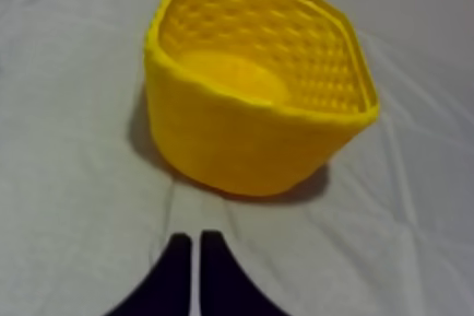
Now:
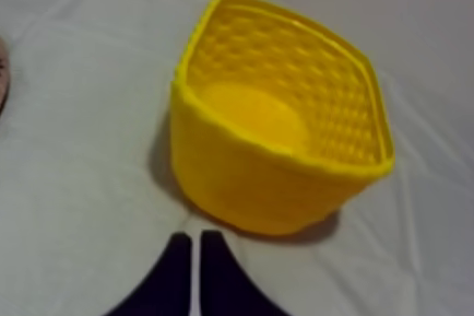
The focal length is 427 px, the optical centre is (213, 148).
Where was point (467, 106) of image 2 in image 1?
[450, 61]
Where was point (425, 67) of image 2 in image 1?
[404, 24]
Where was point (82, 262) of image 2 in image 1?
[68, 240]
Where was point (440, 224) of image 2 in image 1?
[433, 177]
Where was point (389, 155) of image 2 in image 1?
[373, 104]
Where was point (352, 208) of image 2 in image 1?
[341, 164]
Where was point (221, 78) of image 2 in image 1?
[196, 46]
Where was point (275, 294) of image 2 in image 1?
[270, 257]
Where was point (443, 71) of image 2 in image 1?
[423, 28]
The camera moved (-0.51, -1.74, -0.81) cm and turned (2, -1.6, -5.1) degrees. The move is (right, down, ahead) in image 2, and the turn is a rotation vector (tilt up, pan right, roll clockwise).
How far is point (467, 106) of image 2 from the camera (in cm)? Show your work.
Same point in image 1: (450, 61)
Lens distortion: too large to triangulate
Estimated depth ≈ 66.0 cm
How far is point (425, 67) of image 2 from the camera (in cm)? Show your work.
Same point in image 1: (404, 24)
Lens distortion: too large to triangulate
Estimated depth ≈ 63.8 cm
